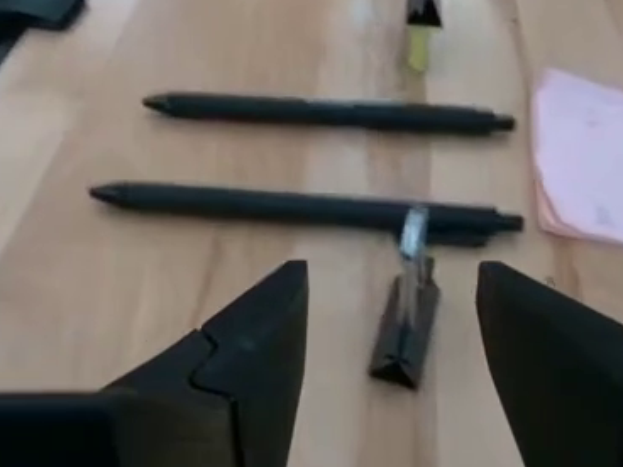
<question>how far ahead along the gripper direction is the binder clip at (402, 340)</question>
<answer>3.3 centimeters.</answer>
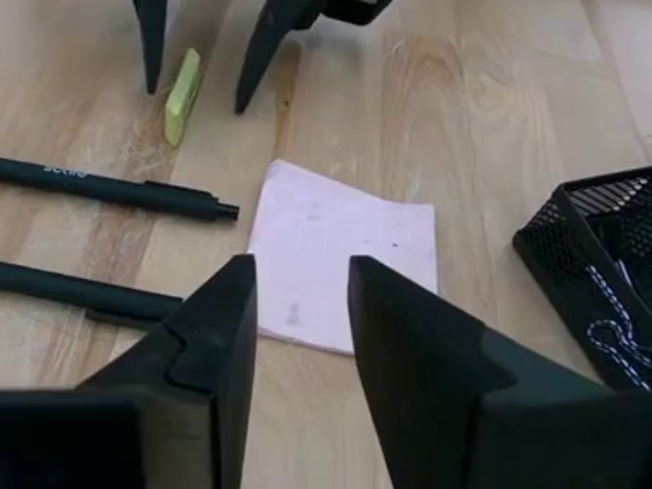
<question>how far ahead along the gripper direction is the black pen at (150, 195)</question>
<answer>11.6 centimeters.</answer>
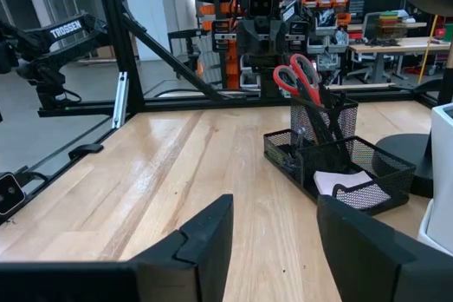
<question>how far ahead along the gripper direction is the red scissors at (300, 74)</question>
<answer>36.2 centimeters.</answer>
